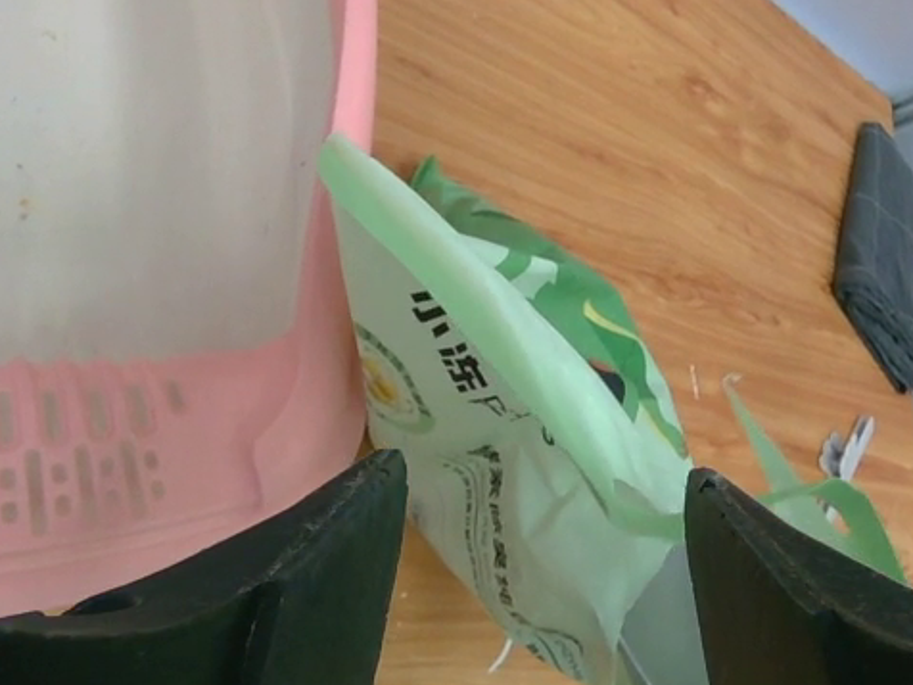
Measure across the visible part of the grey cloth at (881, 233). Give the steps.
Physical span: about 29.2 cm
Edge pixels: (868, 123), (900, 390)
Span in pixels = sqrt((900 - 868)^2 + (390 - 123)^2) = 269 px
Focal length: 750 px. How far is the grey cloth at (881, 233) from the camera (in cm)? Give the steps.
Distance = focal length * physical span / span in pixels = 750 * 29.2 / 269 = 81.4 cm
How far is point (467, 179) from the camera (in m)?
0.457
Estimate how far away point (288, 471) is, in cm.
26.3
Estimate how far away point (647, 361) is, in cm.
37.5
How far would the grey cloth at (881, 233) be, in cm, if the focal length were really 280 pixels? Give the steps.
Distance = focal length * physical span / span in pixels = 280 * 29.2 / 269 = 30.4 cm
